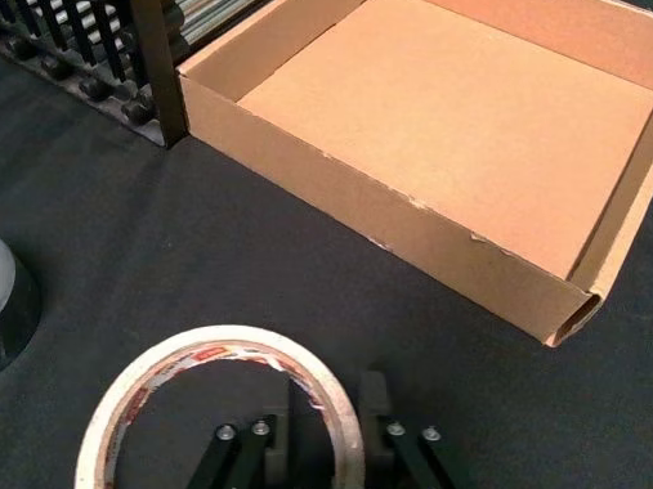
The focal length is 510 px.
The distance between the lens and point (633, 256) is 9.1 inches.
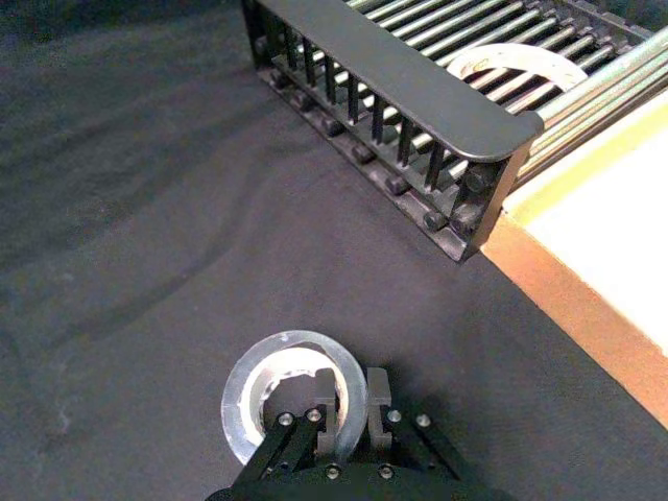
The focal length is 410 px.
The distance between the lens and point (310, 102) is 11.2 inches.
